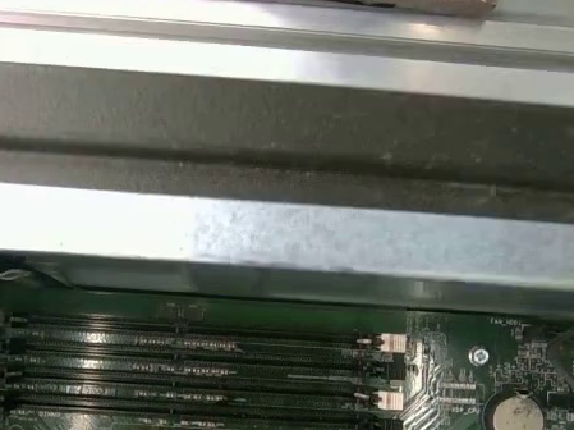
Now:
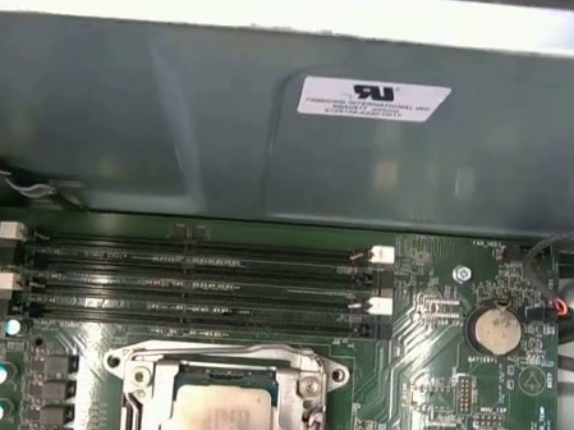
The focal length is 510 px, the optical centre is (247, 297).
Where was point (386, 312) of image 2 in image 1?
[397, 406]
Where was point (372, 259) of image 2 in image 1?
[382, 346]
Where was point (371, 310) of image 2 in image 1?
[380, 403]
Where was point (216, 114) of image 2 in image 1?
hidden
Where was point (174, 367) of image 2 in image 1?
out of view
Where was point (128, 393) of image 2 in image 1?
out of view
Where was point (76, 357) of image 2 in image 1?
out of view
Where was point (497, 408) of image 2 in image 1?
out of view
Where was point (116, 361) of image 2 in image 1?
out of view
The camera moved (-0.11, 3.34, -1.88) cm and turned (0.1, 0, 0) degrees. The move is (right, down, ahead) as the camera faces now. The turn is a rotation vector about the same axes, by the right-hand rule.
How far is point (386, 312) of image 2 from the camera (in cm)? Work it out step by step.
Same point in image 1: (397, 406)
Lens distortion: small
Corrected for the turn = (397, 406) rotated by (-0.1, 0, 0) degrees = (397, 407)
Disparity in y = 407 - 312 = 95 px
Pixels from centre = 407 - 297 = 110 px
Depth = (focal length · move down - pixels from centre · move ahead) / disparity = (510 · 3.34 - 110 · (-1.88)) / 95 = (1703.4 - (-206.8)) / 95 = 1910.2 / 95 = 20.1 cm
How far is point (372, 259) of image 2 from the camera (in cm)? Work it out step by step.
Same point in image 1: (382, 346)
Lens distortion: small
Corrected for the turn = (382, 346) rotated by (-0.1, 0, 0) degrees = (382, 347)
Disparity in y = 347 - 259 = 88 px
Pixels from centre = 347 - 297 = 50 px
Depth = (focal length · move down - pixels from centre · move ahead) / disparity = (510 · 3.34 - 50 · (-1.88)) / 88 = (1703.4 - (-94)) / 88 = 1797.4 / 88 = 20.4 cm
